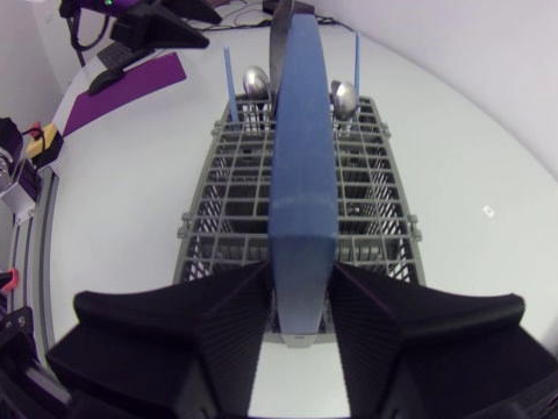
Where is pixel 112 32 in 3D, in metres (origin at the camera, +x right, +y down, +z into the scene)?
(-0.164, -0.162, 0.170)

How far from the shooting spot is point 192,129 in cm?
41.9

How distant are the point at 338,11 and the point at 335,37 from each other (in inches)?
7.76

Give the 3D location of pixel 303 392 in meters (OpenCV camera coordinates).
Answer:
(0.018, 0.167, 0.198)

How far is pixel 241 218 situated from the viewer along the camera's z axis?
0.167m

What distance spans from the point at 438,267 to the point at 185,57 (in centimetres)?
76.7

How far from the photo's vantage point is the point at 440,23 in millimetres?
430

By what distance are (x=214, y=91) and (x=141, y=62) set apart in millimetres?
416

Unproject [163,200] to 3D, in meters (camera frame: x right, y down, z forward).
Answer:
(-0.157, -0.010, 0.334)

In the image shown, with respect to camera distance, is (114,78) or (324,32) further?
(324,32)

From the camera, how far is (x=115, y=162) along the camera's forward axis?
0.388 metres

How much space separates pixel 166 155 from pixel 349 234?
0.331 metres

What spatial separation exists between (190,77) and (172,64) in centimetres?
13.0

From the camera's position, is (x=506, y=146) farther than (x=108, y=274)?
Yes

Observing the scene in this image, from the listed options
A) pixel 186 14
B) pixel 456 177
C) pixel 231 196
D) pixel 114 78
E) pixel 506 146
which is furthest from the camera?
pixel 114 78

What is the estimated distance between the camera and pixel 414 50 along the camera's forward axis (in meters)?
0.549

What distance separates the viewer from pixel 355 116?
0.227 metres

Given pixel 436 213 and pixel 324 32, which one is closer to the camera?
pixel 436 213

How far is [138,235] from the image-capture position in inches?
11.97

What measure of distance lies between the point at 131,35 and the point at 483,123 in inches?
24.03

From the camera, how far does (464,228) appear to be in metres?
0.280

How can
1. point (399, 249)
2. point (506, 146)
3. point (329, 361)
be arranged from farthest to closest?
1. point (506, 146)
2. point (329, 361)
3. point (399, 249)

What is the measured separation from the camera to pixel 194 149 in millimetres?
389
